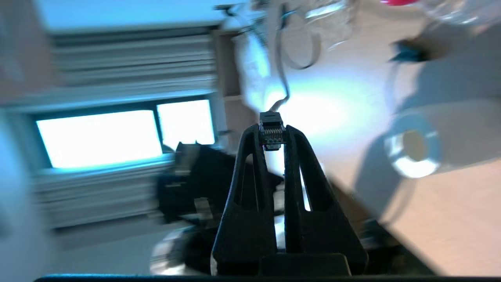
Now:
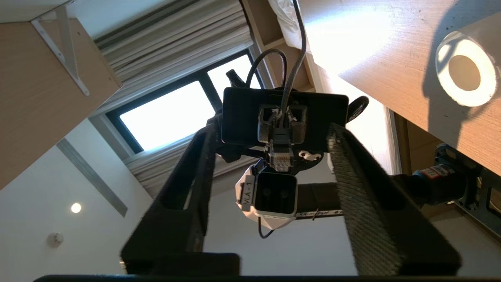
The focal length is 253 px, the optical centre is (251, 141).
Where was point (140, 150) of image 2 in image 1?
[51, 166]
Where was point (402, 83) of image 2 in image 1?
[348, 154]
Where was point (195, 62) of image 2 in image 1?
[150, 91]
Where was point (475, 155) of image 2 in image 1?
[403, 232]
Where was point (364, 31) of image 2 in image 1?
[323, 102]
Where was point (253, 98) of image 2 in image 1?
moved
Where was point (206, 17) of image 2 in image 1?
[176, 54]
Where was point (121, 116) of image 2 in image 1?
[42, 122]
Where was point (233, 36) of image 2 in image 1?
[196, 79]
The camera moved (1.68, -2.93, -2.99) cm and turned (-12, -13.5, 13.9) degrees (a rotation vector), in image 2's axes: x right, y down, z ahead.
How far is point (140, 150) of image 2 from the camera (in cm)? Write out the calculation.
In image 1: (51, 166)
Lens distortion: small
Without the rotation = (51, 166) rotated by (12, 13.5, -13.9) degrees = (139, 147)
Parallax in y = 147 - 150 = -3 px, too small to triangulate
Depth by eye ≈ 311.8 cm
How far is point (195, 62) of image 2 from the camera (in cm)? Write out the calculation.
In image 1: (150, 91)
Lens distortion: small
Without the rotation = (150, 91) rotated by (12, 13.5, -13.9) degrees = (195, 58)
Parallax in y = 58 - 62 = -4 px, too small to triangulate
Depth by eye ≈ 267.0 cm
